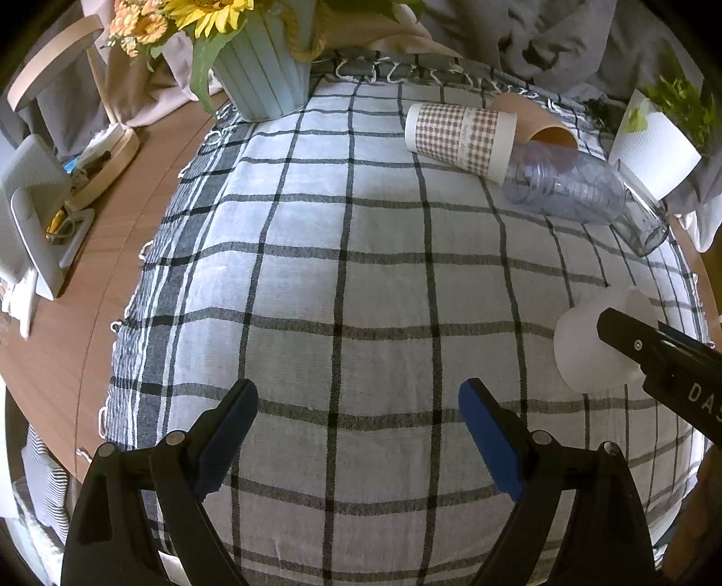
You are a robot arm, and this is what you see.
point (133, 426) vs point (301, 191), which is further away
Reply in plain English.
That would be point (301, 191).
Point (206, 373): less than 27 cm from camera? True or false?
true
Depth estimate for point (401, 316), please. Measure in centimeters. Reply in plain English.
The depth is 17.1 cm.
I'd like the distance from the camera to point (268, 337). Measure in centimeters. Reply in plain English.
I'd say 16.7 cm.
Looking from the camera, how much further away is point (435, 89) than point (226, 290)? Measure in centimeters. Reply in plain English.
Around 11.3 cm, I think.
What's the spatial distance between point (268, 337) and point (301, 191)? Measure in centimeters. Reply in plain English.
Best guess: 12.5 cm.
